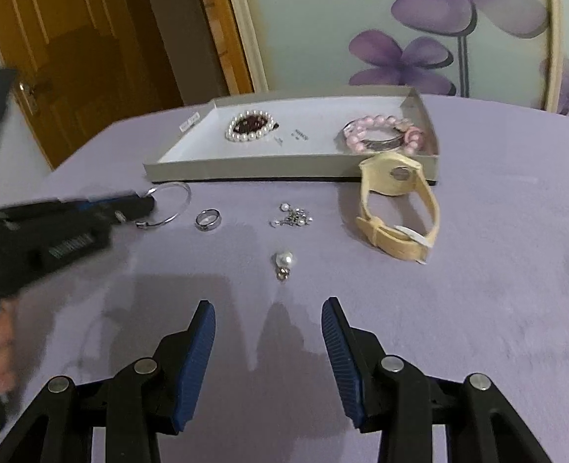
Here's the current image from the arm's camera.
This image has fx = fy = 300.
[request] Work out how far the grey tray at (220, 169) is from the camera's viewpoint.
[reply] 28.1 centimeters
[request] Does the wooden door at (62, 33) or the pearl brooch at (250, 125) sit farther from the camera?
[reply] The wooden door
[request] Looking at this photo, is the beige watch at (398, 211) or point (377, 365) farther from where the picture was taken?
[reply] The beige watch at (398, 211)
[request] Of point (205, 6) and point (274, 97), which has the smaller depth?
[reply] Point (274, 97)
[request] Can you tell how far point (439, 173) is from the camera?
[reply] 24.3 centimeters
[request] Along the viewing direction, how far away is point (214, 79)?
[reply] 236.0 centimeters
[request] Which is nearest the camera out of point (256, 89) and point (172, 212)?
[reply] Point (172, 212)
